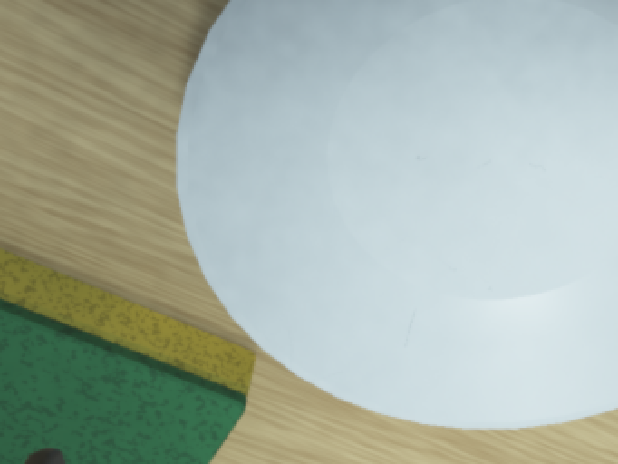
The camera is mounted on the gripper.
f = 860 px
What's the range from the camera to the sponge at column 46, row 374? A rough figure will do. Use a full sentence. -> Seen from the camera, the sponge at column 46, row 374 lies at a depth of 262 millimetres.
Report the depth value at the spot at column 559, row 419. A rough figure will do. Use a full sentence. -> The estimated depth of the spot at column 559, row 419 from the camera is 259 millimetres.
What's the depth of the plate at column 515, row 138 in this frame? A rough figure will do. Use a full sentence. -> Measured from the camera, the plate at column 515, row 138 is 227 millimetres away.
Tell me the distance from the viewpoint to the spot at column 125, row 292. A rough figure will do. Use a full sentence. -> Relative to the camera, the spot at column 125, row 292 sits at a depth of 276 millimetres.
Range to the spot at column 214, row 325? A rough figure will do. Use a full sentence. -> The depth of the spot at column 214, row 325 is 281 millimetres.
Along the viewing direction, how far away is the spot at column 174, row 260? A rough figure will do. Use a full sentence. -> Along the camera's viewing axis, the spot at column 174, row 260 is 266 millimetres out.
More than 500 millimetres between the camera and the spot at column 283, row 336? -> no
